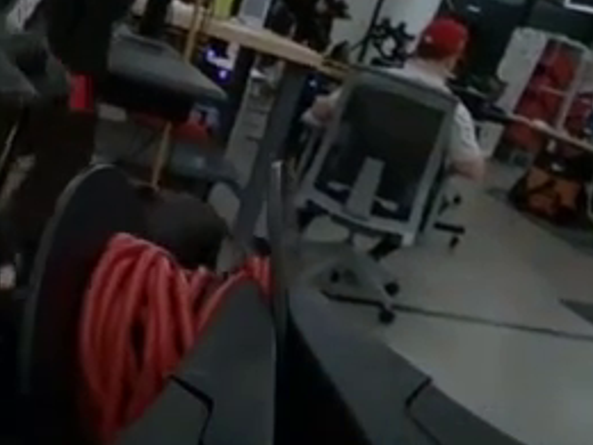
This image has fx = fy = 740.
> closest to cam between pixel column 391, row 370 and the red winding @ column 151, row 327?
pixel column 391, row 370
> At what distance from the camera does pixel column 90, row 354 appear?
4.6 inches
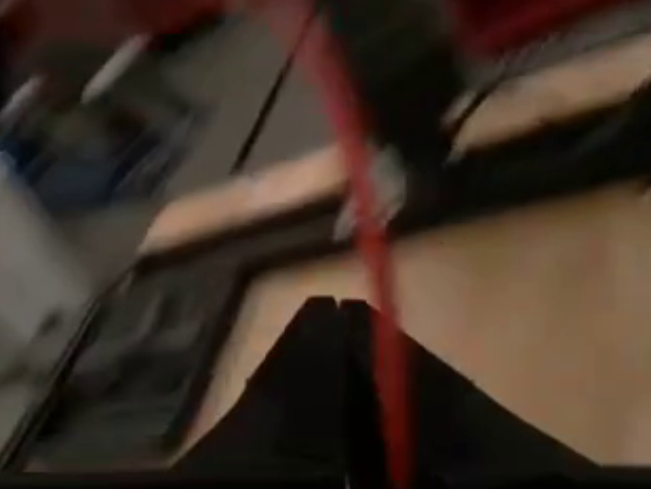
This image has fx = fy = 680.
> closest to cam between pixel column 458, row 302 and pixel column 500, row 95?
pixel column 458, row 302
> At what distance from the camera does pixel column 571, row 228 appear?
18.1 inches
